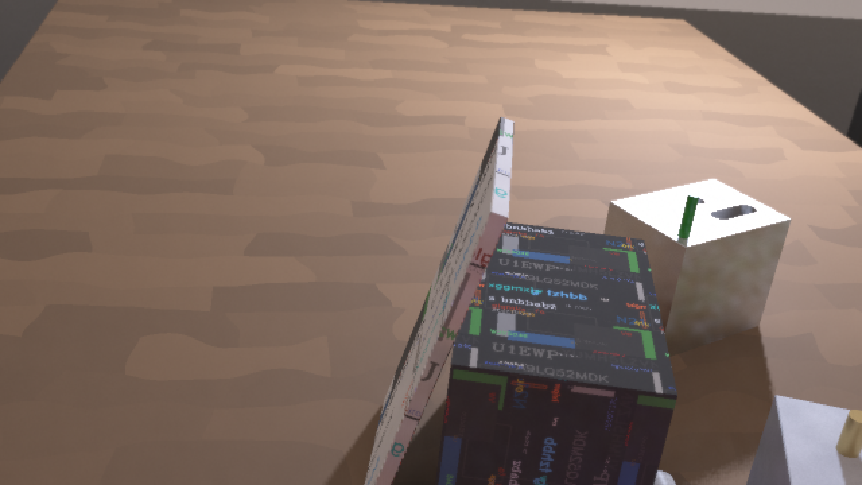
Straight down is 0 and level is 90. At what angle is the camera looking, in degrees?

62

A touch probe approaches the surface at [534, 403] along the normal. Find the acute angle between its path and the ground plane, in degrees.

0

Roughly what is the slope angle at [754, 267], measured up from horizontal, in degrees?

90

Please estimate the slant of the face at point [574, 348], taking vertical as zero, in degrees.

90

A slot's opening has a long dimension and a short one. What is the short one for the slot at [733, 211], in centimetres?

1

